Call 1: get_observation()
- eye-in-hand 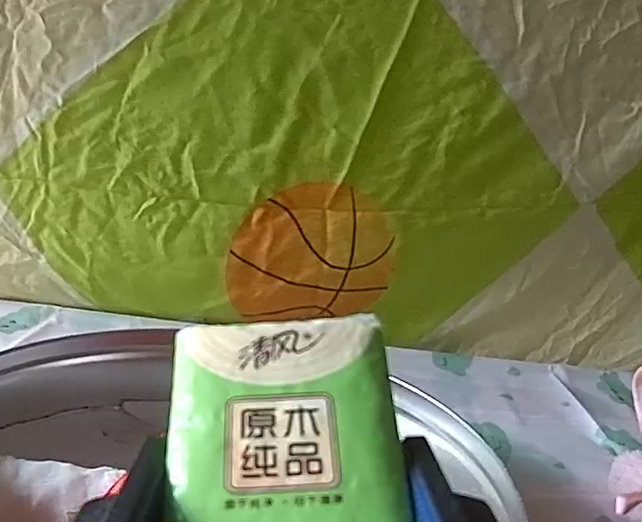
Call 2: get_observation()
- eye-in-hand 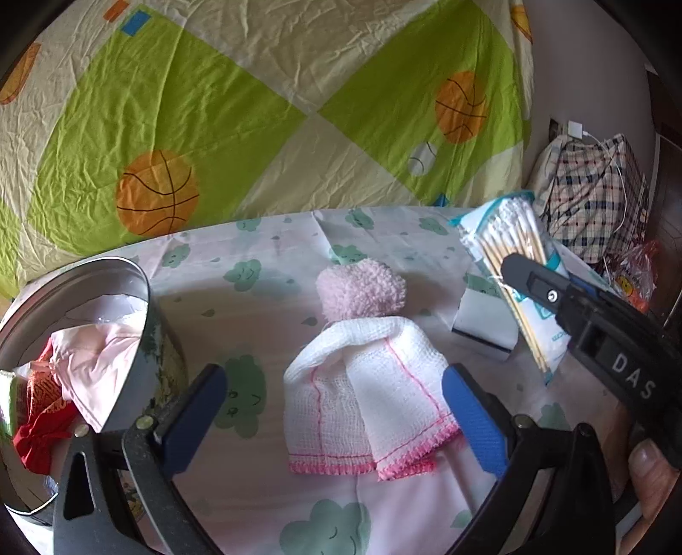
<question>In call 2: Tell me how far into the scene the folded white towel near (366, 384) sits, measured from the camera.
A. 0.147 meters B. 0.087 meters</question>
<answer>A.</answer>
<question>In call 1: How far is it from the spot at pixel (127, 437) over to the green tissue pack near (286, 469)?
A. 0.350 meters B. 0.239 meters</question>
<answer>B.</answer>
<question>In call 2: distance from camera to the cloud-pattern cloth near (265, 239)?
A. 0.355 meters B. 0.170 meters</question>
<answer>A.</answer>
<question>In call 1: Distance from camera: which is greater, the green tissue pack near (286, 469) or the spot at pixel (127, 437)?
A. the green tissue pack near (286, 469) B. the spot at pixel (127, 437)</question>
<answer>B.</answer>
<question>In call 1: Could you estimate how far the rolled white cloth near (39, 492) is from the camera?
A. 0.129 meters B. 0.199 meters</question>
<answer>B.</answer>
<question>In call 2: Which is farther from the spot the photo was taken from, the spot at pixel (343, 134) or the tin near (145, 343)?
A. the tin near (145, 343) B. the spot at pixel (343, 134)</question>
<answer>B.</answer>
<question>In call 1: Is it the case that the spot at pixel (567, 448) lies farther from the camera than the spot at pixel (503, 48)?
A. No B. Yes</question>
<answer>A.</answer>
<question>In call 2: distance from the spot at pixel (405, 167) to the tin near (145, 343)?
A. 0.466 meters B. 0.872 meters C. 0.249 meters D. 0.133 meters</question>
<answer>A.</answer>
